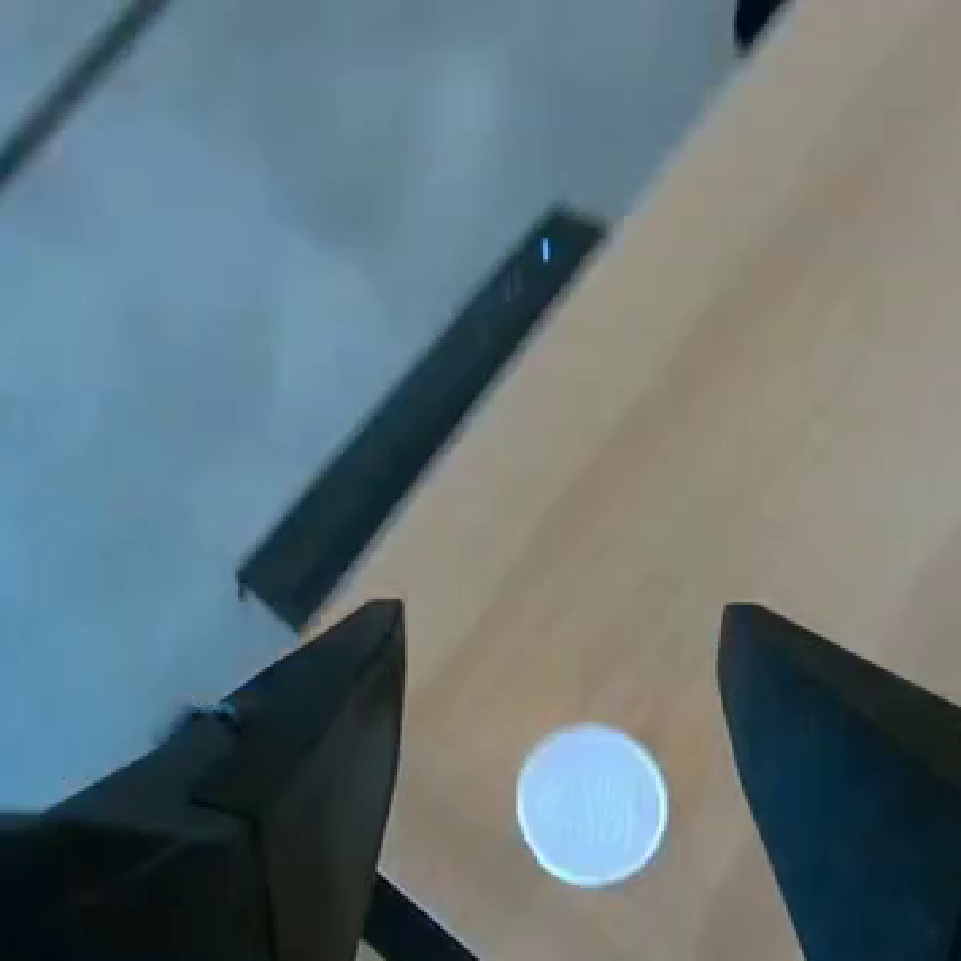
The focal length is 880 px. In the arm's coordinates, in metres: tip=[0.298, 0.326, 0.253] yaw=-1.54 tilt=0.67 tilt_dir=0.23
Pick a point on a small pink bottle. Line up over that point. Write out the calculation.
Small pink bottle: pixel (592, 805)
Spot straight below the gripper: (613, 707)
Gap right in the image ≈ -0.002 m
Gap up in the image ≈ -0.021 m
Image right, in the arm's axes = (cos(yaw), sin(yaw)) = (cos(-1.54), sin(-1.54)) = (0.031, -1.000)
Image up, in the arm's axes = (-sin(yaw), cos(yaw)) = (1.000, 0.031)
Move = gap right × image right + gap up × image up = -0.002 × (0.031, -1.000) + (-0.021) × (1.000, 0.031) = (-0.021, 0.001) m
Goal = tip + move = (0.298, 0.326) + (-0.021, 0.001) = (0.277, 0.327) m
Length of the move = √((-0.021)² + 0.001²) = 0.021 m
Already lined up (within 0.02 m)? 0.021 ≥ 0.02, so no
